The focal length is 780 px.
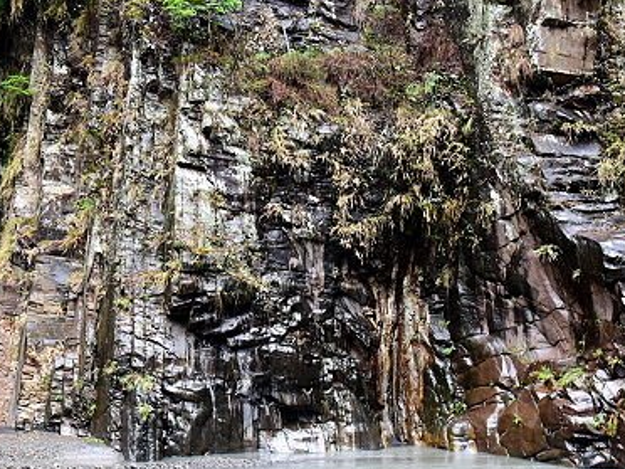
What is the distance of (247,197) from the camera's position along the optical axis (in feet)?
53.2

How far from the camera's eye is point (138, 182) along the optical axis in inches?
627

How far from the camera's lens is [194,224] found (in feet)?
50.5

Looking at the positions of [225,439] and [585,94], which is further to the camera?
[585,94]

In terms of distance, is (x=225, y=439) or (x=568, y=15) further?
(x=568, y=15)

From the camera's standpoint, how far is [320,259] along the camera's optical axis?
16625 mm

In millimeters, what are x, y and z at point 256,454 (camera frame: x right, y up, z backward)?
(-1066, -4066, -14388)

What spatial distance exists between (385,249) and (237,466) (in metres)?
6.00

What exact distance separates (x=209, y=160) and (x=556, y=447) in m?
8.45

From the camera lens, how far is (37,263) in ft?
55.7

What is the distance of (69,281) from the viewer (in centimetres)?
1688

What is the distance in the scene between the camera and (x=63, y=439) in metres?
14.4

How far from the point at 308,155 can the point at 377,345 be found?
4.30 metres

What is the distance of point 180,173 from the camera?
51.7ft

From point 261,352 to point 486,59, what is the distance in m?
8.28

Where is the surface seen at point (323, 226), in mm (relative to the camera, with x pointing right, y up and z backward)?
(182, 172, -16817)

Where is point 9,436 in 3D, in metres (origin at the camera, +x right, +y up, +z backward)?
(-5.87, -3.92, -14.44)

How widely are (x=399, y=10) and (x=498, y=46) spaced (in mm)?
3462

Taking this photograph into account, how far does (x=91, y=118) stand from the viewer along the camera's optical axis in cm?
1794

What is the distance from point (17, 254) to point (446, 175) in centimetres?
980
